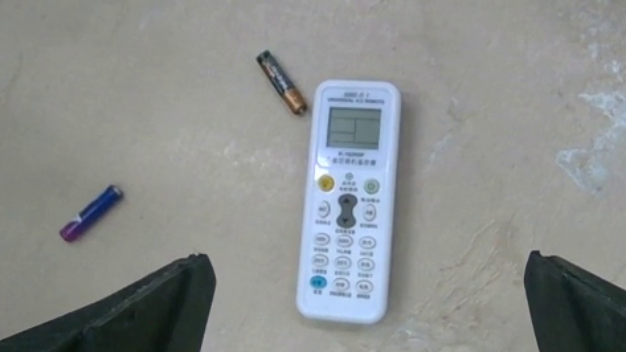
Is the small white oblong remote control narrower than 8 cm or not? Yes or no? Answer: Yes.
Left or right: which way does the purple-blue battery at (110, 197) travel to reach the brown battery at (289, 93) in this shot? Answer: right
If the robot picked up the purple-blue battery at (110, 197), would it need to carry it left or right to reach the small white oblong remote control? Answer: right
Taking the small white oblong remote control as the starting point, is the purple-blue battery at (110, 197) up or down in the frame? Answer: down
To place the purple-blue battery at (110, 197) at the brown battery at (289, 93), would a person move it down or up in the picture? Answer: up
